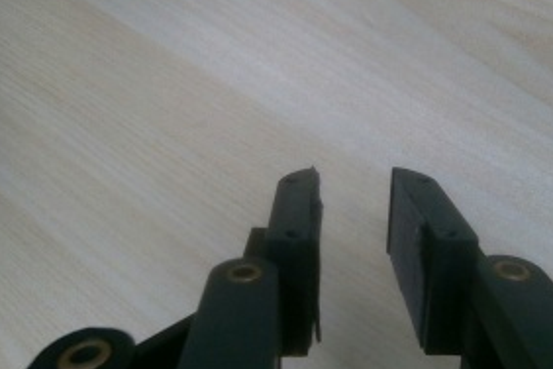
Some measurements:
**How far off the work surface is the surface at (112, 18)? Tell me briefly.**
It's 0.0 centimeters up.

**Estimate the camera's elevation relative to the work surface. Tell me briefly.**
The camera is at 13.8 centimeters.

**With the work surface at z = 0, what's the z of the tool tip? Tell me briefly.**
I'd estimate 2.6 centimeters.

